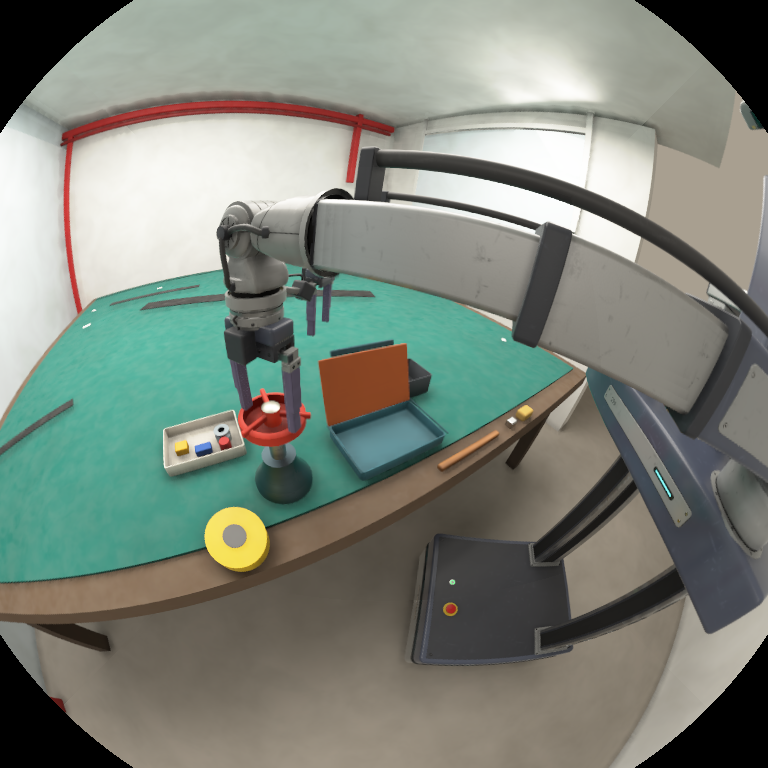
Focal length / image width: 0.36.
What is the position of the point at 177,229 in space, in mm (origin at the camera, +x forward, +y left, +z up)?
(1773, 1917, 1434)

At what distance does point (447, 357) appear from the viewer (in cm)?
98.4

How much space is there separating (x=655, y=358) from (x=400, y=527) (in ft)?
4.07

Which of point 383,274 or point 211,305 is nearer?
point 383,274

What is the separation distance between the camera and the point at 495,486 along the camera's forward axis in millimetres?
1395

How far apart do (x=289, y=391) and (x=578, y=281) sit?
297 mm

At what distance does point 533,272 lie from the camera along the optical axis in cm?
12.4

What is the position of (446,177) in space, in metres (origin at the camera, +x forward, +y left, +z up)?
(2.038, -0.585, 1.933)

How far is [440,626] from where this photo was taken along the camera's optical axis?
1.946ft

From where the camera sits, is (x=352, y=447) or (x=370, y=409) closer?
(x=352, y=447)

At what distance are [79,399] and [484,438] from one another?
4.005 feet

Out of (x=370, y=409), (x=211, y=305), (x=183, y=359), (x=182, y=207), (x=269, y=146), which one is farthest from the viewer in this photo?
(x=269, y=146)

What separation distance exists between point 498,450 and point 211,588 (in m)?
0.70

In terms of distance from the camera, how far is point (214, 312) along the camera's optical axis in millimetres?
1090

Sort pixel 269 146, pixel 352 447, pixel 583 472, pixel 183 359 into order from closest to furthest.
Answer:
1. pixel 352 447
2. pixel 183 359
3. pixel 583 472
4. pixel 269 146

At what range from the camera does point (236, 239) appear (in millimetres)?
202

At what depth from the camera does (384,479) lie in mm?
524

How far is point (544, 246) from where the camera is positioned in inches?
4.48

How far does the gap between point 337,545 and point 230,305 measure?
1.328ft

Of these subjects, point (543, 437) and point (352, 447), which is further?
point (543, 437)

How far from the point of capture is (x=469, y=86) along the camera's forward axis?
109.2 cm

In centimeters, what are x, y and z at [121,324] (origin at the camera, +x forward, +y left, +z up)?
(91.3, 131.1, 29.7)

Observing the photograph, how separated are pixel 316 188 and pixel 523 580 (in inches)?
134.23
